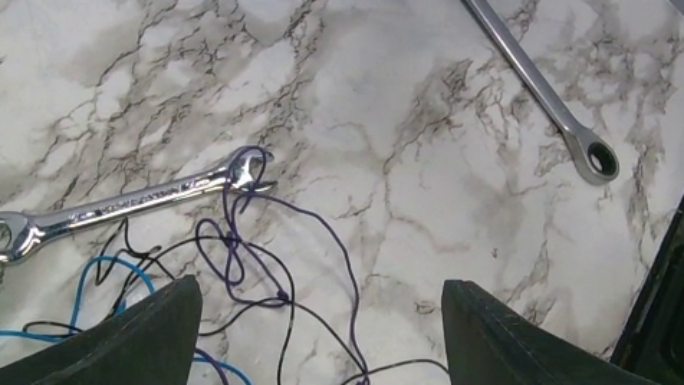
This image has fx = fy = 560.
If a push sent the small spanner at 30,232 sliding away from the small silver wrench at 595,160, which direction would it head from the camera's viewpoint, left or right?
Left.

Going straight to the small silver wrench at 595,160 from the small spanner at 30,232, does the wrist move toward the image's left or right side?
Right.

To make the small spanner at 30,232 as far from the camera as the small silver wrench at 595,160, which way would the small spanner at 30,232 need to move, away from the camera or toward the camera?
Away from the camera.

